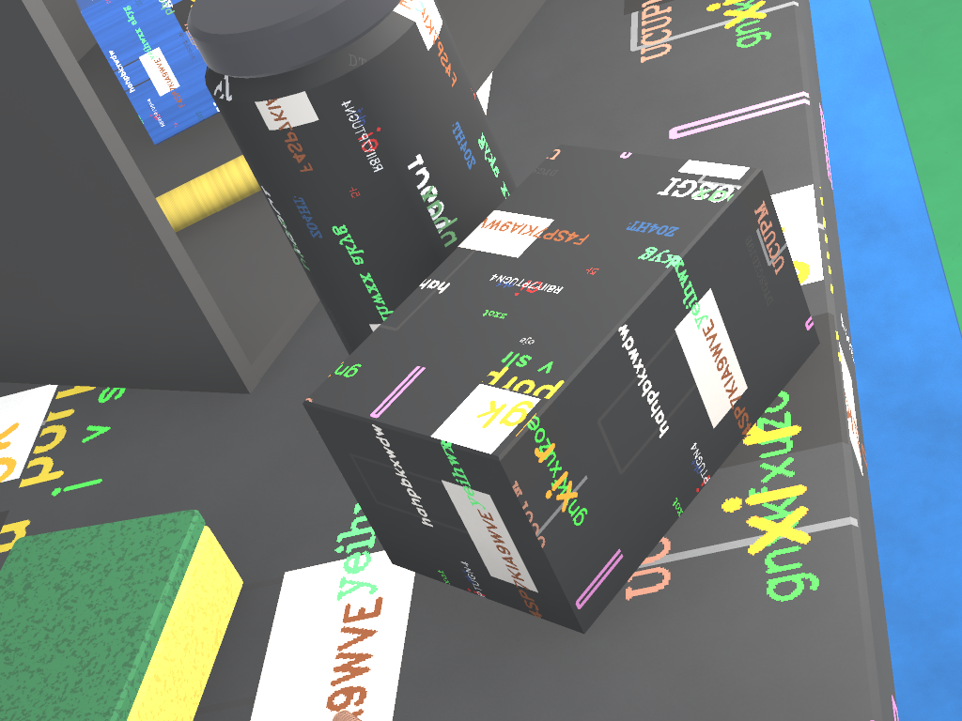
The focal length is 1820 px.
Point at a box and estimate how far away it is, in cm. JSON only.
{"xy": [570, 377], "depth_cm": 46.8}
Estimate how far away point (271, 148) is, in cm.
53.3
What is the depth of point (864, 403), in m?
1.316
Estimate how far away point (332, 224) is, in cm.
54.6
